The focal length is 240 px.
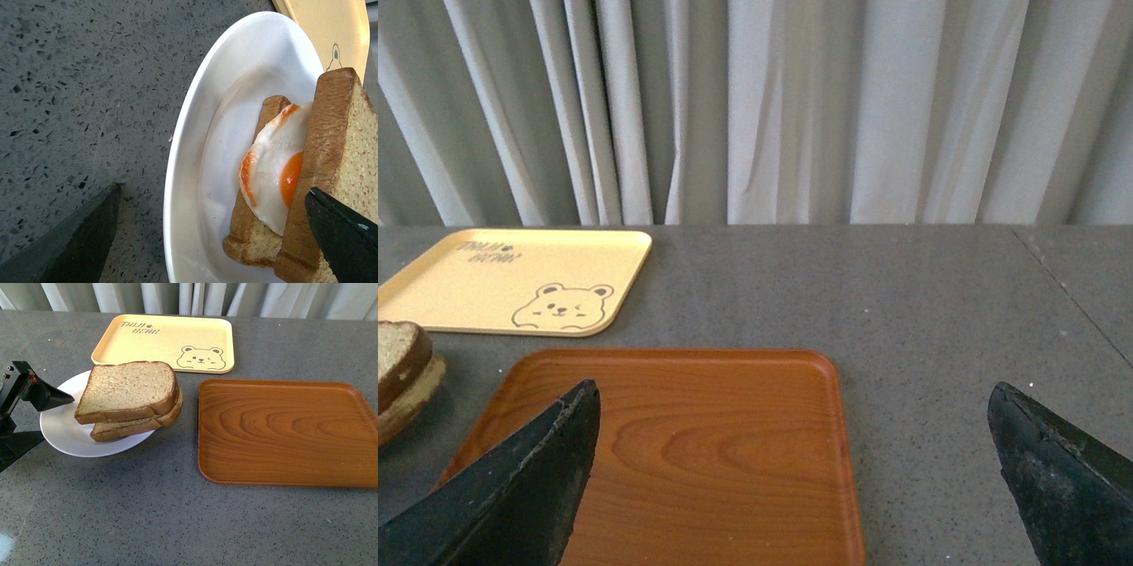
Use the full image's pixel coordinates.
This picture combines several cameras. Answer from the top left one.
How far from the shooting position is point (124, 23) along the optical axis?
10.2cm

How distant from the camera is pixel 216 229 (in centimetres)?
14.5

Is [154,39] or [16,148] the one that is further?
[154,39]

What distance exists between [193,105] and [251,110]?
0.084m

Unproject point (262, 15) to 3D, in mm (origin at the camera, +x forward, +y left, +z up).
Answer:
(118, -37, 65)

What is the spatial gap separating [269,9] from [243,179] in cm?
14.4

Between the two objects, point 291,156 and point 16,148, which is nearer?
point 16,148

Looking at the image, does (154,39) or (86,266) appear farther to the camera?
(154,39)

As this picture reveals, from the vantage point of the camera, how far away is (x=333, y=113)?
12.2 centimetres

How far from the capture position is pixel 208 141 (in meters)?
0.135

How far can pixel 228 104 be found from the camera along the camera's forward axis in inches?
5.38

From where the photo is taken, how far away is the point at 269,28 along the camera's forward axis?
0.128 meters

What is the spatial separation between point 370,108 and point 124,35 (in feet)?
0.470

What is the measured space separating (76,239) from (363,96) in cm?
15.7

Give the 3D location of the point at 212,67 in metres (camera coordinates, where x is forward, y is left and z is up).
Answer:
(0.095, -0.009, 0.031)

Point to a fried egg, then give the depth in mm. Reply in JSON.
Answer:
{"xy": [268, 177], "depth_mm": 139}

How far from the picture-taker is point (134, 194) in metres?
0.107

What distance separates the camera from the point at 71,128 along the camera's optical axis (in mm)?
87

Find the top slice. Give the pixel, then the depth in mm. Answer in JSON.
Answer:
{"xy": [339, 153], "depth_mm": 115}
